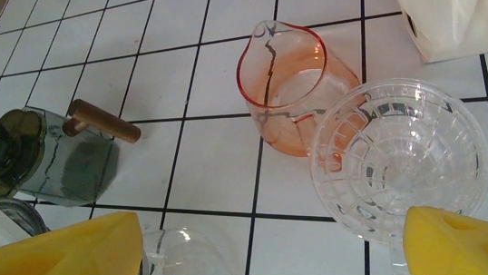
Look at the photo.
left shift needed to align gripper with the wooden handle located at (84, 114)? Yes.
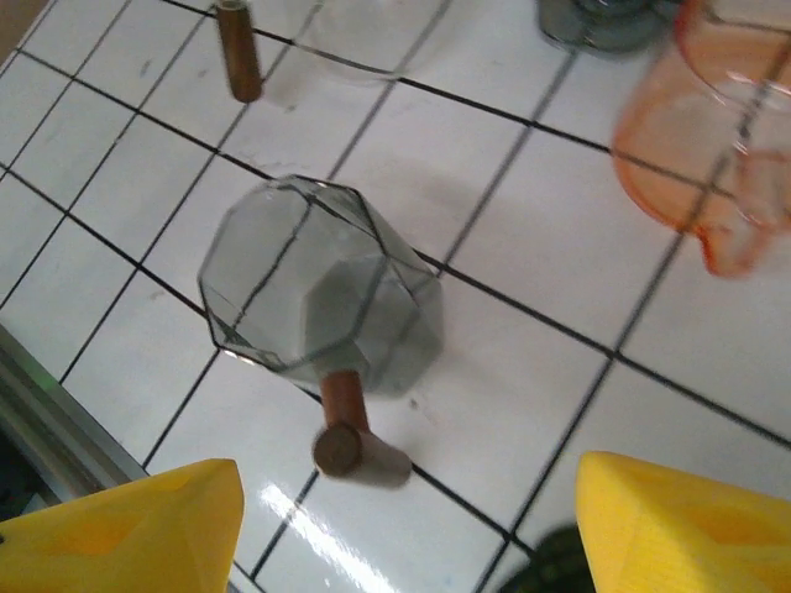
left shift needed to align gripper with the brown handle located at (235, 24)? Yes.
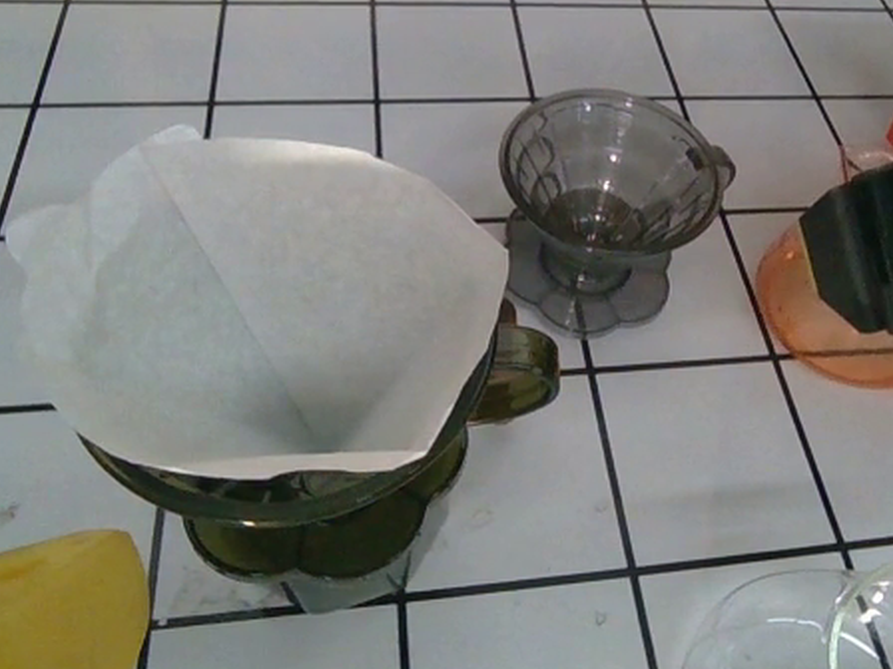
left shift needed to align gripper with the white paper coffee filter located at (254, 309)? Yes.
